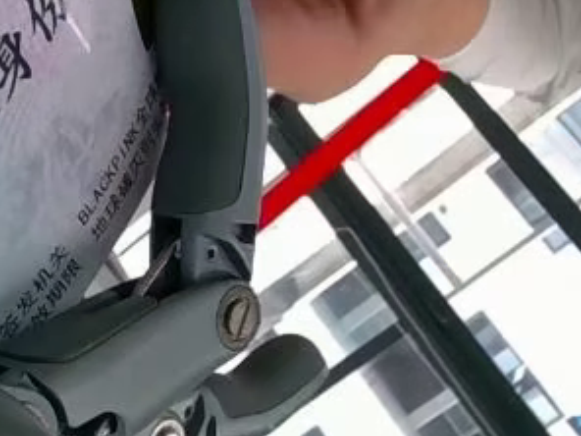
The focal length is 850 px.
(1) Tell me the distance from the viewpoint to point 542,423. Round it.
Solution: The camera is 324 centimetres from point 542,423.
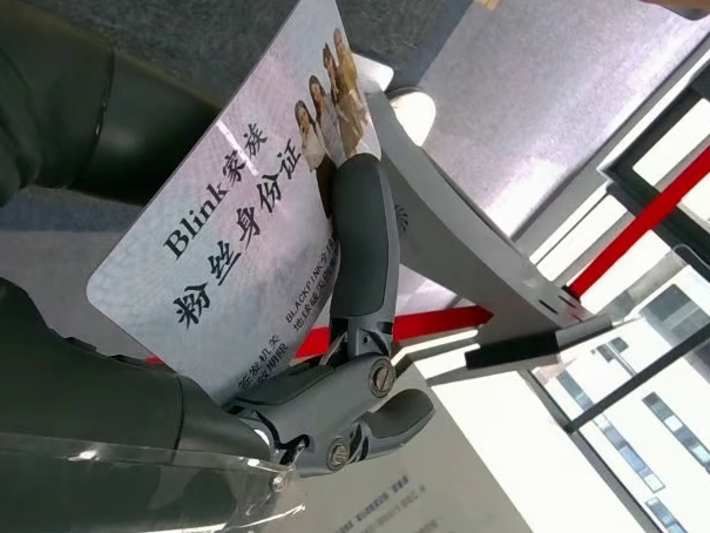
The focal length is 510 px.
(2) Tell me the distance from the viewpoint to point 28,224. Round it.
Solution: The camera is 134 centimetres from point 28,224.
